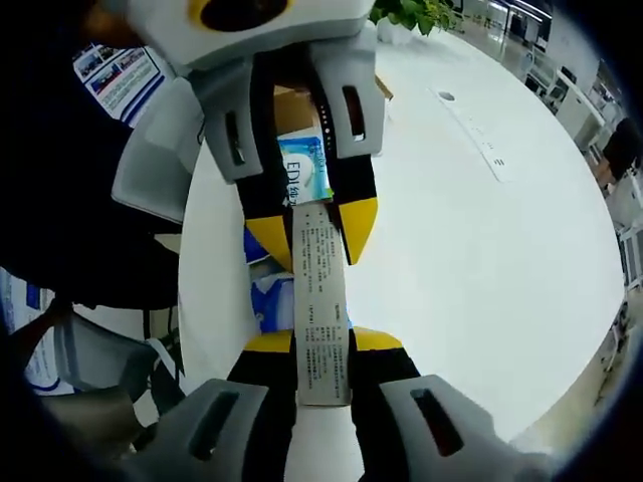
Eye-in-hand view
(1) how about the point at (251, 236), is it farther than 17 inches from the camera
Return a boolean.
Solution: false
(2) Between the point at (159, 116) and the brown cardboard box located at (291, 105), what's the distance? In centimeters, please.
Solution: 35.9 centimeters
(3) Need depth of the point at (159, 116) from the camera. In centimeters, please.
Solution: 33.9 centimeters
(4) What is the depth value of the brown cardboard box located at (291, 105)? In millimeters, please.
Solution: 306 millimeters
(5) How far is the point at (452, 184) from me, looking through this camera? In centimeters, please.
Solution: 27.1 centimeters
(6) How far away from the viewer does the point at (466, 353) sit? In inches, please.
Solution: 7.3 inches
